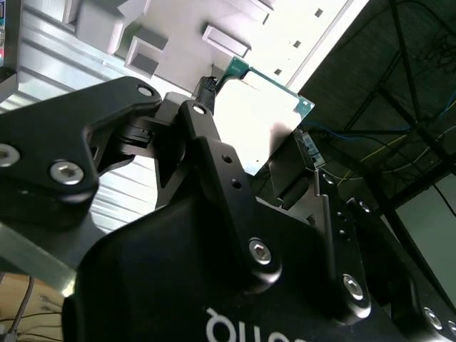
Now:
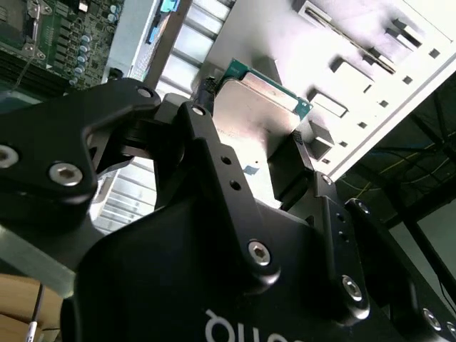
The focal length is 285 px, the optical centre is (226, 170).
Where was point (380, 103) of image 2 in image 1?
[293, 42]
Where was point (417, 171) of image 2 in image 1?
[398, 159]
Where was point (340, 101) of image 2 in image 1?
[241, 36]
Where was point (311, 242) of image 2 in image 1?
on the gripper
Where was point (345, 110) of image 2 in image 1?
[248, 47]
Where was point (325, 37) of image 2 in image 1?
out of view
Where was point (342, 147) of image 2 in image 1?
hidden
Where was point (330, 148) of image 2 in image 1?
hidden
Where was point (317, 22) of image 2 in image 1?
out of view
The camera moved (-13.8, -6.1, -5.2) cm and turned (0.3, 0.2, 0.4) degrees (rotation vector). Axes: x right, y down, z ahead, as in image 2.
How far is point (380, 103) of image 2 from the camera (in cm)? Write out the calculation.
Same point in image 1: (293, 42)
Lens distortion: small
Without the rotation = (293, 42) rotated by (-0.3, -0.2, -0.4) degrees = (291, 43)
Parallax in x = 291 - 380 = -89 px
Pixels from centre = 291 - 226 = 65 px
Depth = (focal length · move right - pixels from centre · move ahead) / parallax = (285 · (-13.8) - 65 · (-5.2)) / (-89) = (-3933 - (-338)) / (-89) = -3595 / (-89) = 40.4 cm
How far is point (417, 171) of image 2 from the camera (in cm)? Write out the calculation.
Same point in image 1: (398, 159)
Lens distortion: small
Without the rotation = (398, 159) rotated by (-0.3, -0.2, -0.4) degrees = (397, 159)
Parallax in x = 397 - 417 = -20 px
Pixels from centre = 397 - 226 = 171 px
Depth = (focal length · move right - pixels from centre · move ahead) / parallax = (285 · (-13.8) - 171 · (-5.2)) / (-20) = (-3933 - (-889.2)) / (-20) = -3043.8 / (-20) = 152.2 cm
